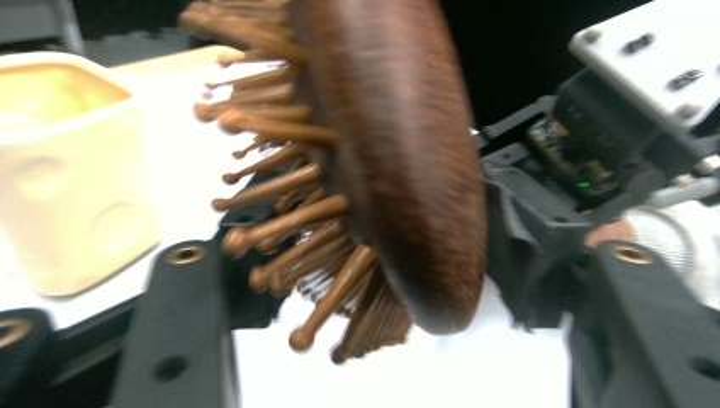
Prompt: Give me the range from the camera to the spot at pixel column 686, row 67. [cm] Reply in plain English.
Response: It's about 14.5 cm away.

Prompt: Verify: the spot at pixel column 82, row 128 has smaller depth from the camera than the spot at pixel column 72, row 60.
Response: Yep.

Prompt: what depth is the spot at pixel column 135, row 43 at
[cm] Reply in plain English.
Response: The spot at pixel column 135, row 43 sits about 200.1 cm away.

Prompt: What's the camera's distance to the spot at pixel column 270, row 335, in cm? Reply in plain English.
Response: About 22.7 cm from the camera.

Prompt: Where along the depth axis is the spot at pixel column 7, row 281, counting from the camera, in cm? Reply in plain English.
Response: That's 21.9 cm.

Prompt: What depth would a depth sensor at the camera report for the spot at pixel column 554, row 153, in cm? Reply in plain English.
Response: 18.8 cm, roughly.

